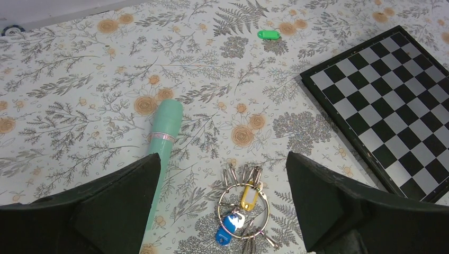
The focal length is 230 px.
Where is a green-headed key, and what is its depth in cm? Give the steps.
Pixel: (268, 35)
Edges: (257, 34), (280, 35)
Apparent size = √((280 - 257)² + (35 - 34)²) = 23 px
Physical size ≈ 5.1 cm
Depth = focal length × physical size / apparent size = 230 × 5.1 / 23 = 51.0 cm
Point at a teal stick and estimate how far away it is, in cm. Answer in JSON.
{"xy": [164, 138], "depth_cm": 35.1}
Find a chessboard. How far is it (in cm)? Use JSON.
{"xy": [392, 105], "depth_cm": 44.6}
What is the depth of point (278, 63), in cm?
47.7
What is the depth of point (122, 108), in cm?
40.0
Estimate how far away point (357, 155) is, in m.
0.420
